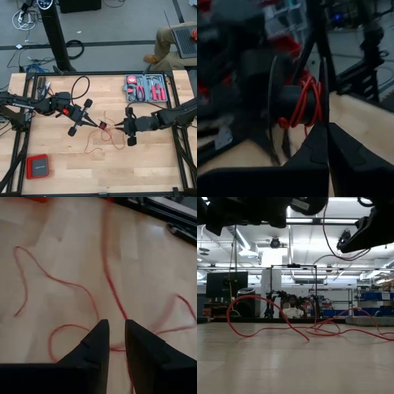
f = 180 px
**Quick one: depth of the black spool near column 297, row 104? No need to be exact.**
13 cm

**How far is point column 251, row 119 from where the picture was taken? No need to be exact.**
23 cm

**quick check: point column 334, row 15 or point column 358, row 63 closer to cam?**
Point column 358, row 63

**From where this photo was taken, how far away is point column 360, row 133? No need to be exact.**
43 cm

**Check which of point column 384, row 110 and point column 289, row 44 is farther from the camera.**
Point column 289, row 44

